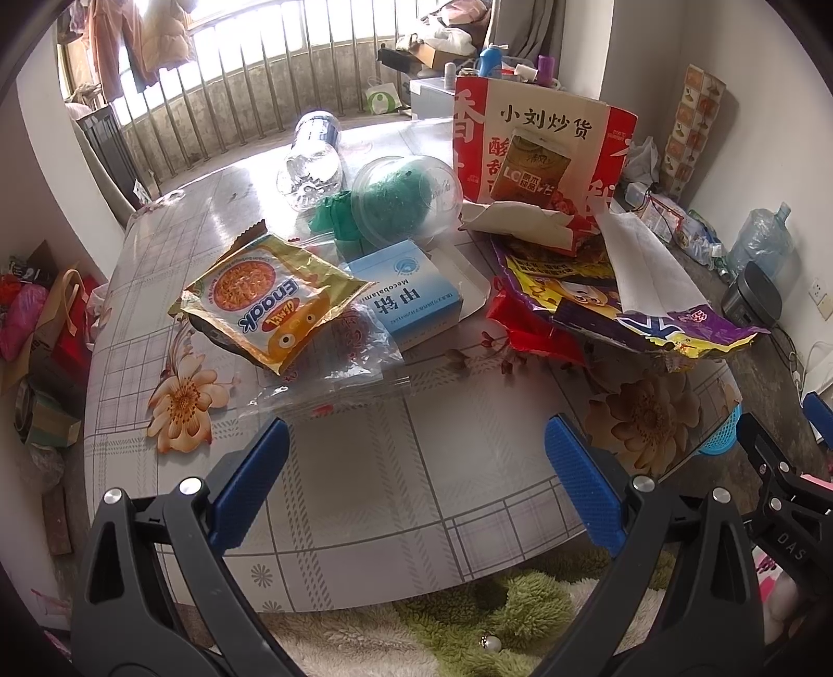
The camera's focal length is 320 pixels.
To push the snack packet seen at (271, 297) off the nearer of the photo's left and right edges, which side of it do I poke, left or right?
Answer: right
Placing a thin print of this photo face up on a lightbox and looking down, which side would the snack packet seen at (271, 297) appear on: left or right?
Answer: left
